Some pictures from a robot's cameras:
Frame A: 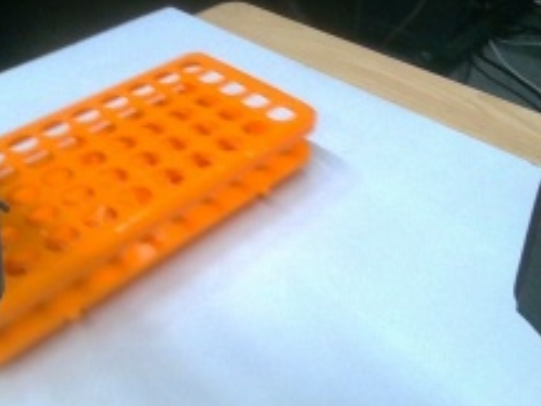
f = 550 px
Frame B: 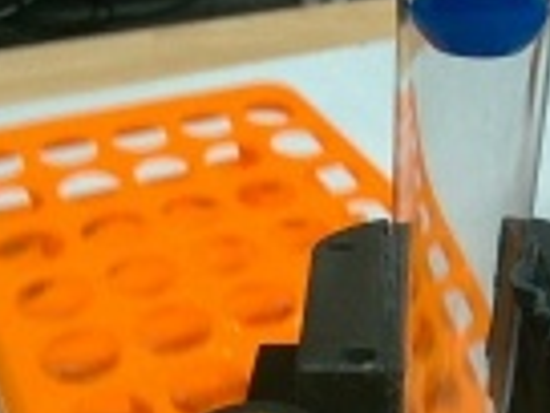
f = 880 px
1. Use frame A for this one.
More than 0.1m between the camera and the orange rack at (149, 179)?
yep
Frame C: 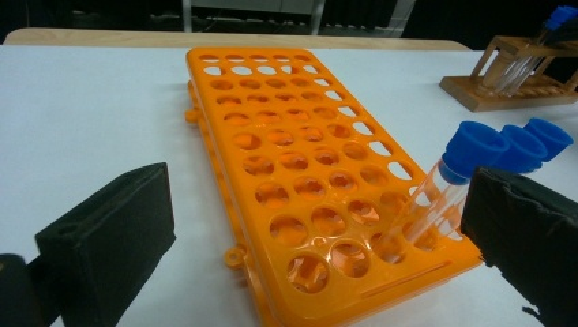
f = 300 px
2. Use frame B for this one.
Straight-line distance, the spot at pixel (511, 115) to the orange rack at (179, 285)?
~0.164m
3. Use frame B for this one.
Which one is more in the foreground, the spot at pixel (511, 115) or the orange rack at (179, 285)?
Pretty sure it's the spot at pixel (511, 115).
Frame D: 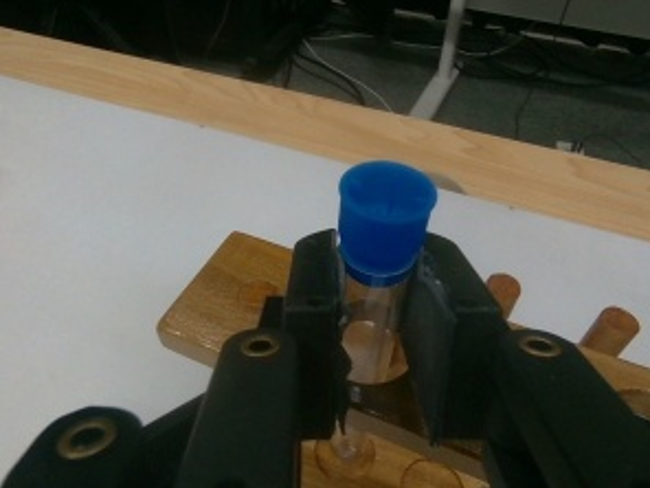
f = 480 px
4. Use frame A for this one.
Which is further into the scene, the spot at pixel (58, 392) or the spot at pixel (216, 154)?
The spot at pixel (216, 154), by depth.
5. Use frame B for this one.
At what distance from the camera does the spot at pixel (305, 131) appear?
That's 0.295m.
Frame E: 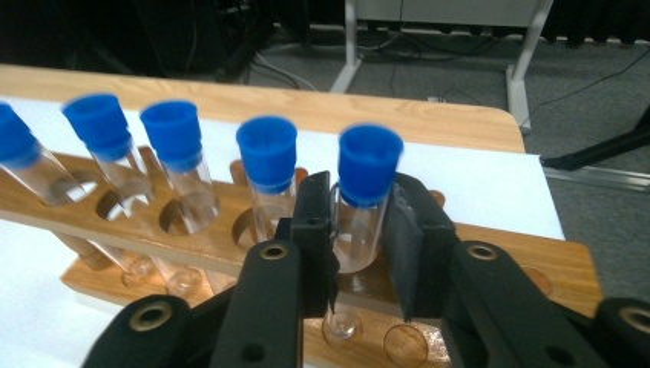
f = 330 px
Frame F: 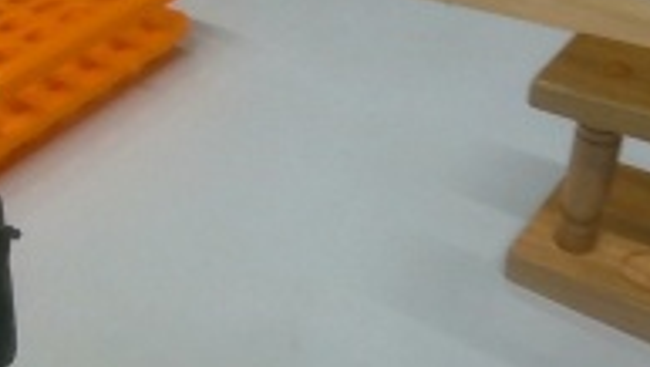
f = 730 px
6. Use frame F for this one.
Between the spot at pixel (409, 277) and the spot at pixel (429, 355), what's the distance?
~0.036m
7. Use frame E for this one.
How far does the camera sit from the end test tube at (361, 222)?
Maybe 0.081m.
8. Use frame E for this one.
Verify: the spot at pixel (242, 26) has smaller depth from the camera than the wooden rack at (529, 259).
nope
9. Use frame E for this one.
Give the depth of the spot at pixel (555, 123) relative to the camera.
1.301m.
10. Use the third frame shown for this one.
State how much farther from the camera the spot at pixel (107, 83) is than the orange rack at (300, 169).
0.098m, approximately.
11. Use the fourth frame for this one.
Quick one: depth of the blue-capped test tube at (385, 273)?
0.079m or so.
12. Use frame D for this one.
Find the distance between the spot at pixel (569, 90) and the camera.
I'd estimate 1.590m.
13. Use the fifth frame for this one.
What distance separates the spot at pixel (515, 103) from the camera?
The depth is 1.338m.
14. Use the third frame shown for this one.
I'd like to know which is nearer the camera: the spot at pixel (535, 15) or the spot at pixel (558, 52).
Pretty sure it's the spot at pixel (558, 52).
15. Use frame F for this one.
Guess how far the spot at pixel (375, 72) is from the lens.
0.384m, roughly.
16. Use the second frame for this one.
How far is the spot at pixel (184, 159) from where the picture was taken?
That's 0.278m.
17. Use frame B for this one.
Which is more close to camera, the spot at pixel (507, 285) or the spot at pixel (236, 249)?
The nearer one is the spot at pixel (507, 285).
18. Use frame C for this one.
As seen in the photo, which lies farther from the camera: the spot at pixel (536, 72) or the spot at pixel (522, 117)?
The spot at pixel (536, 72) is deeper.
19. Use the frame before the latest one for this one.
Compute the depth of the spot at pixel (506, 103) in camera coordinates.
The spot at pixel (506, 103) sits about 1.397m away.
